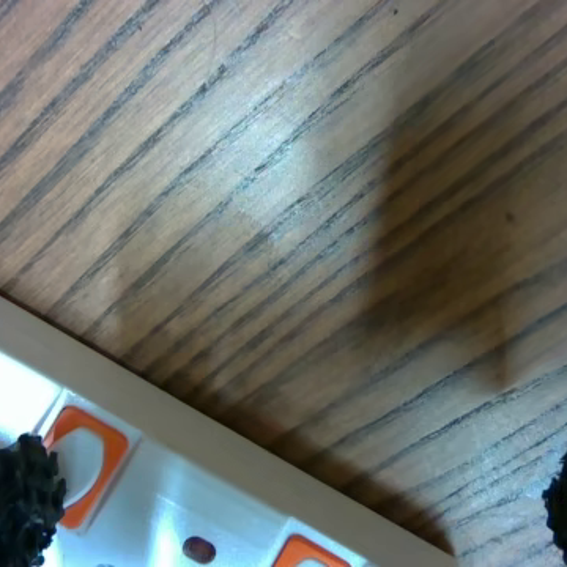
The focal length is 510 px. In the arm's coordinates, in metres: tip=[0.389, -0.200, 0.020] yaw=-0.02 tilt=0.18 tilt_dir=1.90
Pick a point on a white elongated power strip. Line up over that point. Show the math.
White elongated power strip: pixel (186, 498)
Spot straight below the gripper: (320, 402)
Gap right in the image ≈ -0.027 m
Gap up in the image ≈ -0.012 m
Image right, in the arm's axes = (cos(yaw), sin(yaw)) = (cos(-0.02), sin(-0.02)) = (1.000, -0.020)
Image up, in the arm's axes = (-sin(yaw), cos(yaw)) = (0.020, 1.000)
Move = gap right · image right + gap up · image up = -0.027 · (1.000, -0.020) + (-0.012) · (0.020, 1.000) = (-0.027, -0.011) m
Target = tip + move = (0.389, -0.200) + (-0.027, -0.011) = (0.362, -0.211) m
Length of the move = √((-0.027)² + (-0.011)²) = 0.029 m
Lined up before moving (within 0.02 m)? 0.029 ≥ 0.02, so no
